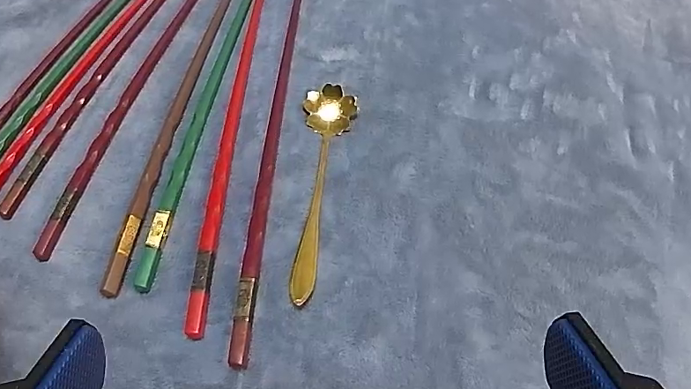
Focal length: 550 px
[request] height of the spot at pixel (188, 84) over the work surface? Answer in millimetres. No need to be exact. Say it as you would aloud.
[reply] zero millimetres
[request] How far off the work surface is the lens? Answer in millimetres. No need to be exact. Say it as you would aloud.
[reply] two hundred thirty-two millimetres
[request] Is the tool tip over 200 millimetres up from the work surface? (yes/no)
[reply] no
